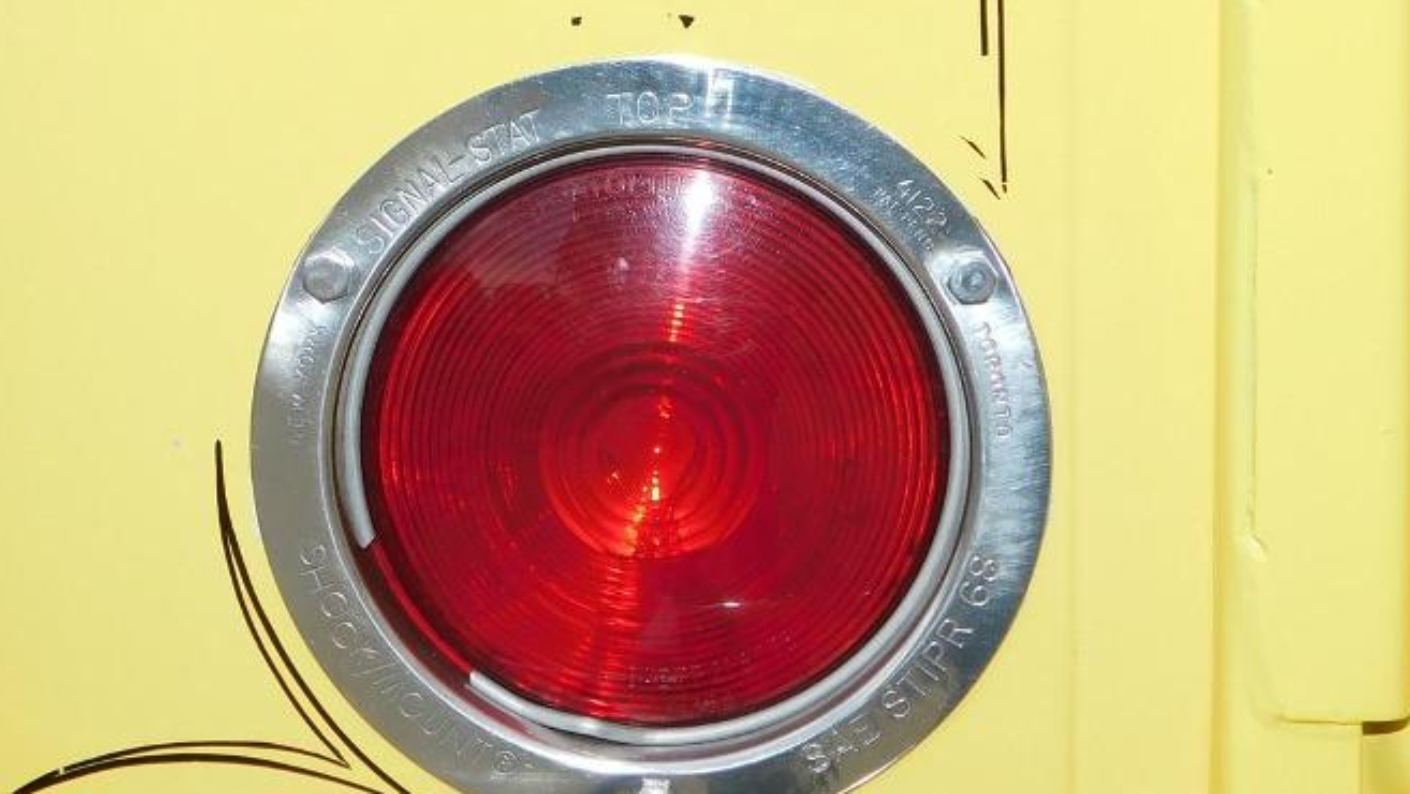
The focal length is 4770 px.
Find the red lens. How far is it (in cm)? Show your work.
Pixel: (653, 440)
Edge pixels: (374, 518), (934, 363)
Span in the image = √((934 - 374)² + (518 - 363)²) = 581 px
Physical span ≈ 10.1 cm
Depth = focal length · physical span / span in the image = 4770 · 10.1 / 581 = 82.9 cm
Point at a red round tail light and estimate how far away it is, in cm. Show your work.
Pixel: (651, 447)
Edge pixels: (222, 511), (1037, 380)
Span in the image = √((1037 - 222)² + (511 - 380)²) = 825 px
Physical span ≈ 14.4 cm
Depth = focal length · physical span / span in the image = 4770 · 14.4 / 825 = 83.3 cm
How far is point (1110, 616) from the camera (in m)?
0.827
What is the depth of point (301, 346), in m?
0.821
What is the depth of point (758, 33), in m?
0.814
